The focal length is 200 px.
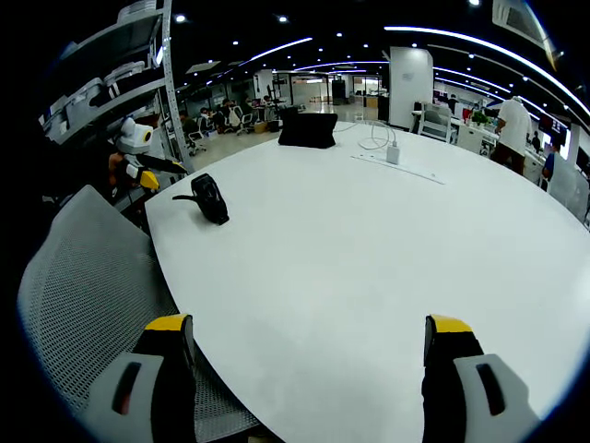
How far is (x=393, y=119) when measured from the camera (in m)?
4.489

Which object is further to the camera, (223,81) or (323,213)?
(223,81)

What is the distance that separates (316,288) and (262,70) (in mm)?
7026

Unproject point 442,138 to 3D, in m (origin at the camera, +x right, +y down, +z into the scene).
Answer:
(2.014, -1.254, 2.062)

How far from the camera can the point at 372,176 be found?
0.457 metres

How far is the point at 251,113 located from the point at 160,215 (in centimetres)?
510.2

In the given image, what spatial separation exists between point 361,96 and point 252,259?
6.621 meters

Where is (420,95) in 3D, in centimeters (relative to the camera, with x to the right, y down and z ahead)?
(313.9, -346.6, 360.6)

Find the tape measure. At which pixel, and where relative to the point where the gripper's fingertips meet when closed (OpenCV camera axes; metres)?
(211, 198), offset (-0.174, -0.114, 0.212)

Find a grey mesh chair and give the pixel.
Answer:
[82, 305]

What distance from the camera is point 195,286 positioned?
0.246 m

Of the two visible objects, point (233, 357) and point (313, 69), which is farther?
point (313, 69)

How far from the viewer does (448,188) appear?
0.395m

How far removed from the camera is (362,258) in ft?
0.859

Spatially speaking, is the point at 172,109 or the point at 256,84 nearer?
the point at 172,109

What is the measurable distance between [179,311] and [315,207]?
0.296 m

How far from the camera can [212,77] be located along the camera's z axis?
4.546 metres

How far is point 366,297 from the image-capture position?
0.215 metres

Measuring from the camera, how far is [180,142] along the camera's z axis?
35.83 inches
